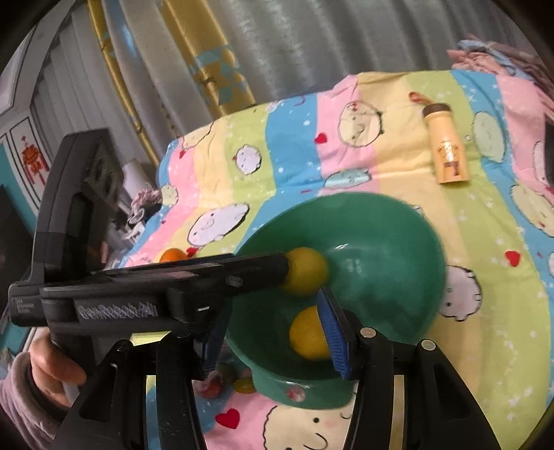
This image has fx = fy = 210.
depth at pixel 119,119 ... 0.95 meters
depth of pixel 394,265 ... 0.21 meters
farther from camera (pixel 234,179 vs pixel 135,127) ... pixel 135,127
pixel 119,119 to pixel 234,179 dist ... 1.16 meters
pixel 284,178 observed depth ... 0.49 meters
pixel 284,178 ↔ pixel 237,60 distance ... 0.69 meters
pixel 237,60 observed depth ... 0.69 meters
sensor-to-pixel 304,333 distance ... 0.16 meters
